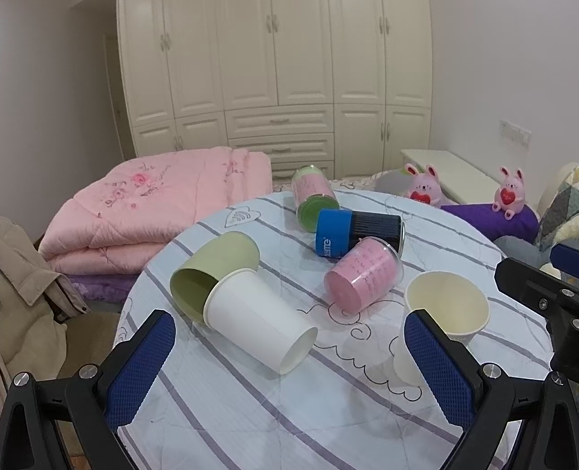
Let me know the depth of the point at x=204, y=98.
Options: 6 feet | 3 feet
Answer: 6 feet
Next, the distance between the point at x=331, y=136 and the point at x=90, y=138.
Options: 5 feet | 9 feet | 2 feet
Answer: 9 feet
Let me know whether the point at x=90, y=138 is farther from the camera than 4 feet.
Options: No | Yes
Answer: Yes
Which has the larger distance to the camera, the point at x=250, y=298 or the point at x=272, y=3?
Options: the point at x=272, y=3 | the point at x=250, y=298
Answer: the point at x=272, y=3
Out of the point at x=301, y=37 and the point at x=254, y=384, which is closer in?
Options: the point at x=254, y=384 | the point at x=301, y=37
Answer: the point at x=254, y=384
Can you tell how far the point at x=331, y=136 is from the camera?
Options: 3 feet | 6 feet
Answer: 6 feet
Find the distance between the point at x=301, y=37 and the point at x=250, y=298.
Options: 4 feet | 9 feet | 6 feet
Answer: 6 feet
